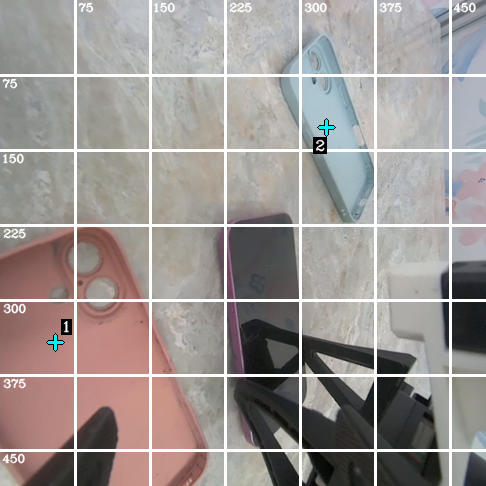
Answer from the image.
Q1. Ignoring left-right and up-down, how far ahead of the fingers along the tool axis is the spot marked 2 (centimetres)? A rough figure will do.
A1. 22 cm

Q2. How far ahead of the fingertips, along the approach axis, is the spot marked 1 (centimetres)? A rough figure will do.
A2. 4 cm

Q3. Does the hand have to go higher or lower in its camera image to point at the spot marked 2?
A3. Up

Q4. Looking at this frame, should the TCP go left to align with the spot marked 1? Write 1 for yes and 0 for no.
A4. 1

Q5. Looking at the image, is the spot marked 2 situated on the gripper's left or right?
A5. Right

